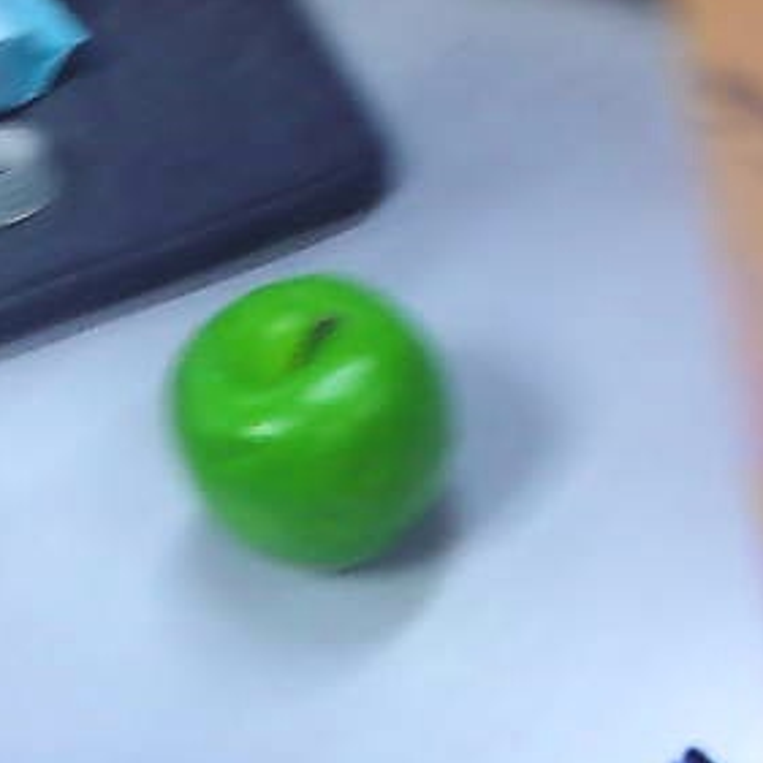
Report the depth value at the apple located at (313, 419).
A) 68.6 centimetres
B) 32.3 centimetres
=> B) 32.3 centimetres
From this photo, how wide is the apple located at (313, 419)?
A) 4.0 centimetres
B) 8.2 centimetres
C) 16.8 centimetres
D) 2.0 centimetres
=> B) 8.2 centimetres
